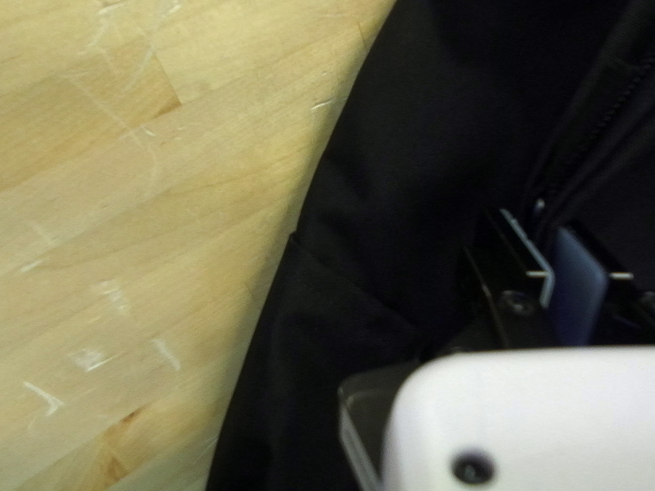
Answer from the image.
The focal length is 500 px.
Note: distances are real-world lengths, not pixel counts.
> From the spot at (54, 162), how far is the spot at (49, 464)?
5.3 inches
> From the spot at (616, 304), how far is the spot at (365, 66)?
5.9 inches
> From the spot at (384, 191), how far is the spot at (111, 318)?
5.2 inches
